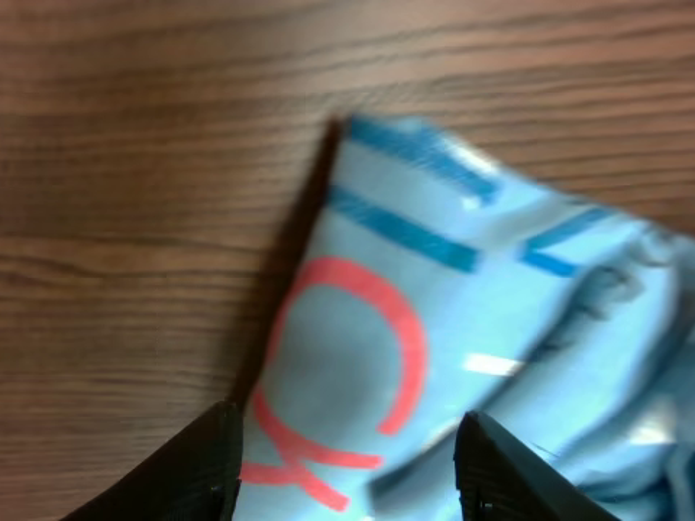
the spot at pixel (184,251) camera depth (inches): 6.8
depth at the spot at pixel (68,148) (inches): 6.1
lens-to-spot at pixel (104,193) distance (inches): 6.4
3D dist the spot at pixel (104,193) to the spot at pixel (16,342) (inches): 2.6
straight-line distance the spot at pixel (184,251) to the spot at pixel (64,272) (inches): 1.7
